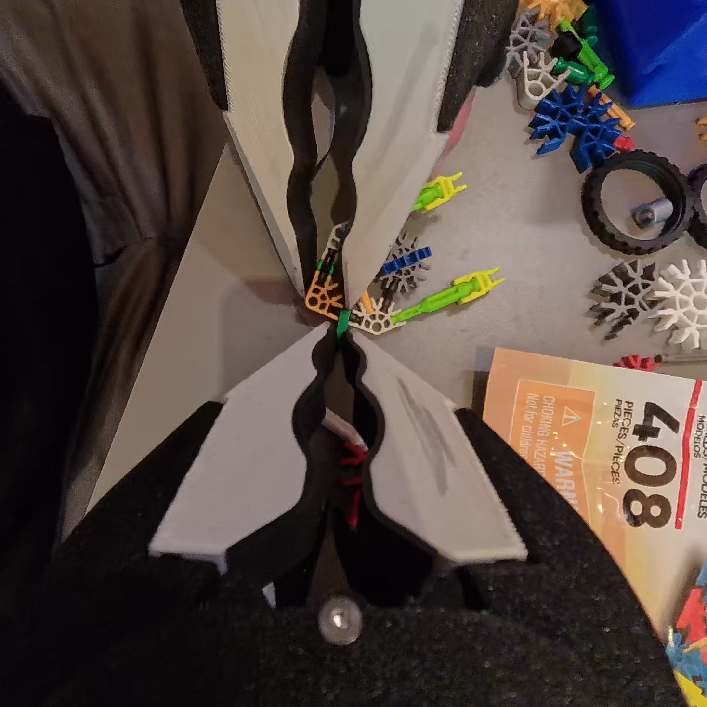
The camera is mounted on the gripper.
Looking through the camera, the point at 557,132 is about 17.4 cm away.
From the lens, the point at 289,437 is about 8.5 cm away.
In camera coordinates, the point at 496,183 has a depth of 17.3 cm.
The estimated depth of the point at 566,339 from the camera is 16.3 cm.
